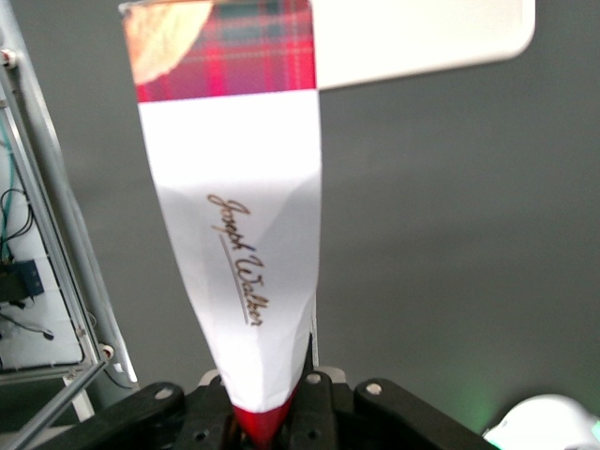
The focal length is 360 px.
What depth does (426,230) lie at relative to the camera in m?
0.528

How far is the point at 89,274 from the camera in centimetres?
58.6

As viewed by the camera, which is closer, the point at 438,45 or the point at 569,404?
the point at 438,45

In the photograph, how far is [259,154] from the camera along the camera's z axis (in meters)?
0.071

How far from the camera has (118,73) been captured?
0.500 meters

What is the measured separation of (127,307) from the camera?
598 millimetres

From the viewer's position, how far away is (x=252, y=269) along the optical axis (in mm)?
78

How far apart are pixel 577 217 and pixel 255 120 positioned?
0.589 m

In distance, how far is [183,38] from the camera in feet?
0.216

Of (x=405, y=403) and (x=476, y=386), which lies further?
(x=476, y=386)

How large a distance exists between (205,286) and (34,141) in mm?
597

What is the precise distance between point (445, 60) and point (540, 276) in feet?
1.113

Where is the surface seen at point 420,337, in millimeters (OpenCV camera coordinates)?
(188, 173, 579)

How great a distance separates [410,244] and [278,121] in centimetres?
49.5

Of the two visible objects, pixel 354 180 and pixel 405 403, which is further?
pixel 354 180

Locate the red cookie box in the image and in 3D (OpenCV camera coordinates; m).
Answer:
(233, 215), at (-0.014, -0.003, 0.073)

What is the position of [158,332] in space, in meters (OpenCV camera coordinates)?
(-0.240, 0.171, 0.604)

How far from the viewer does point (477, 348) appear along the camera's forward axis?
0.573 metres
